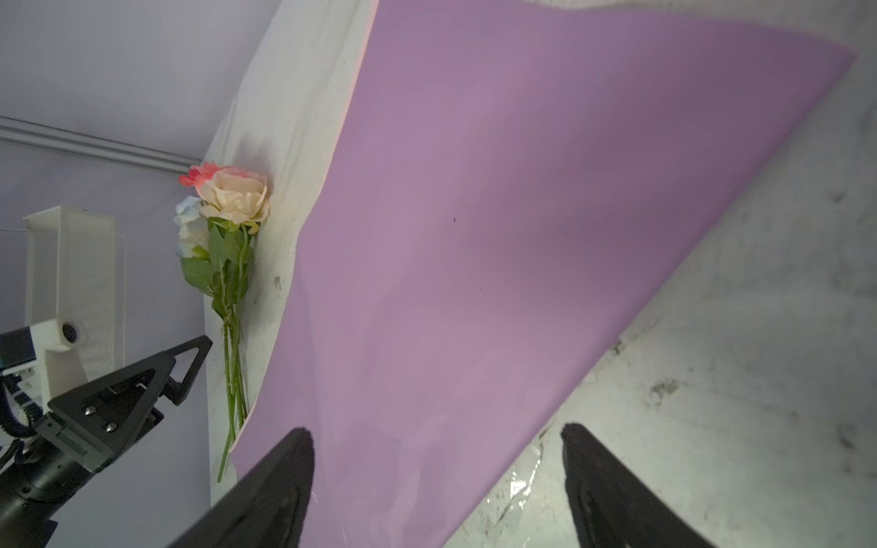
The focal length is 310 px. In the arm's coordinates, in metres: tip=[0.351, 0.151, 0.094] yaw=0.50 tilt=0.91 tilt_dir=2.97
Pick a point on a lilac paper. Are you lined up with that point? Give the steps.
Lilac paper: at (552, 143)
Spot straight below the gripper: (541, 382)
Error right in the picture ≈ 0.008 m
Error up in the picture ≈ 0.107 m
Picture right, in the arm's axes = (cos(yaw), sin(yaw)) = (cos(0.50), sin(0.50)) = (0.878, 0.479)
Picture up, in the arm's axes = (-sin(yaw), cos(yaw)) = (-0.479, 0.878)
Move = error right · picture right + error up · picture up = 0.008 · (0.878, 0.479) + 0.107 · (-0.479, 0.878) = (-0.044, 0.098) m
Goal = tip + move = (0.351, 0.151) + (-0.044, 0.098) = (0.307, 0.249) m
Length of the move = √((-0.044)² + 0.098²) = 0.107 m
Lined up (within 0.02 m)? 0.107 ≥ 0.02, so no
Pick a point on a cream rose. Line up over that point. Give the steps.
Cream rose: at (233, 192)
Spot straight below the gripper: (541, 382)
Error right in the picture ≈ -0.350 m
Error up in the picture ≈ 0.143 m
Picture right, in the arm's axes = (cos(yaw), sin(yaw)) = (cos(0.50), sin(0.50)) = (0.878, 0.479)
Picture up, in the arm's axes = (-sin(yaw), cos(yaw)) = (-0.479, 0.878)
Move = error right · picture right + error up · picture up = -0.350 · (0.878, 0.479) + 0.143 · (-0.479, 0.878) = (-0.376, -0.042) m
Goal = tip + move = (0.351, 0.151) + (-0.376, -0.042) = (-0.025, 0.109) m
Length of the move = √((-0.376)² + (-0.042)²) = 0.378 m
Lined up to begin with (within 0.02 m)? 0.378 ≥ 0.02, so no
